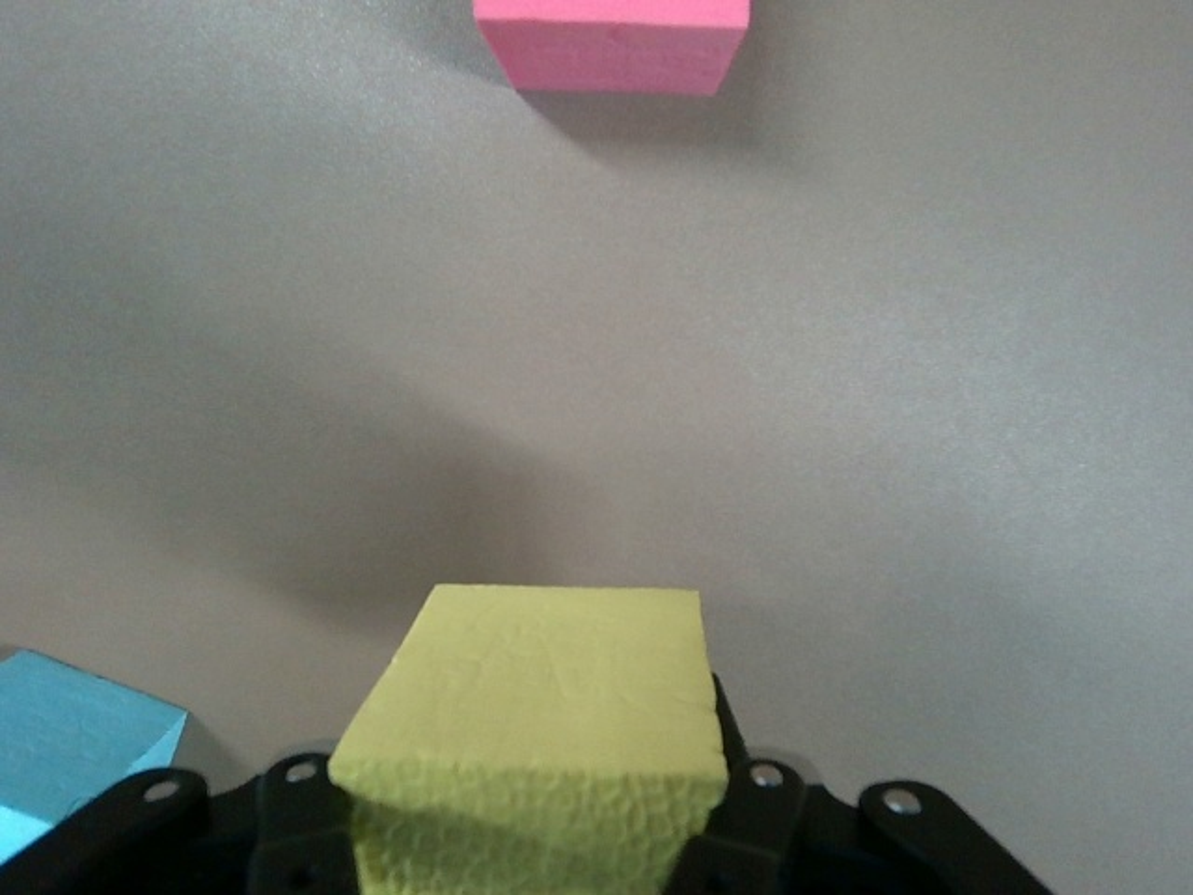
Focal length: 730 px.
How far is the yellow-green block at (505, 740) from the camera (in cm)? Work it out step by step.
True size ≈ 6.0 cm
Edges: (342, 740), (720, 740)
Apparent size = 720 − 342 = 378 px
Distance from the camera = focal length × true size / apparent size = 730 × 6.0 / 378 = 11.6 cm
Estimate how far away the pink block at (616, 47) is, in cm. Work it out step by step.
True size ≈ 5.9 cm
Edges: (491, 47), (737, 47)
Apparent size = 737 − 491 = 246 px
Distance from the camera = focal length × true size / apparent size = 730 × 5.9 / 246 = 17.5 cm
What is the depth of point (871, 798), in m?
0.107
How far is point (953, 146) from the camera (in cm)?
21.4
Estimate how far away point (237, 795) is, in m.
0.116
